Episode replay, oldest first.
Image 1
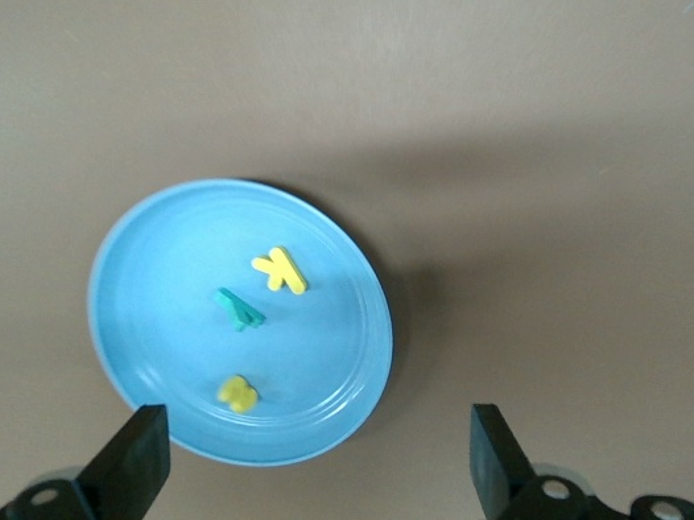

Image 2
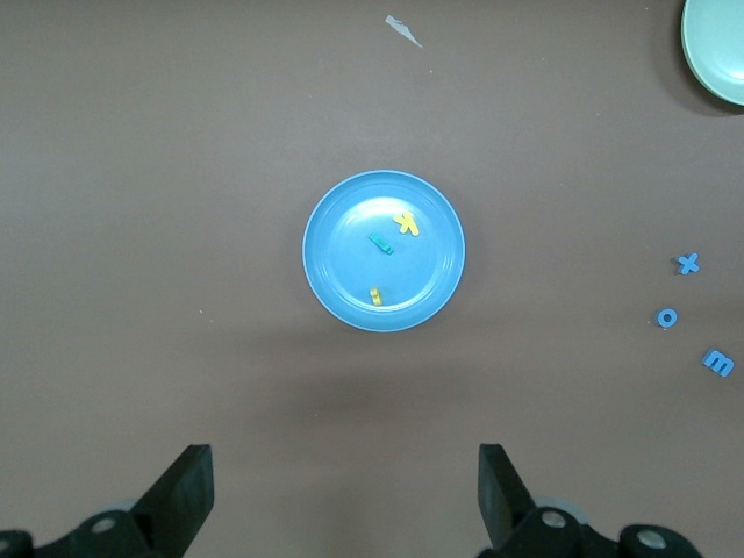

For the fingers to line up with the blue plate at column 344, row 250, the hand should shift 2.9 cm left.
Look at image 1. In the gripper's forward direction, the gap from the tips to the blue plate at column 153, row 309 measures 17.9 cm.
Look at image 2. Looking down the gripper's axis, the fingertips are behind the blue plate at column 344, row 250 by 40.8 cm.
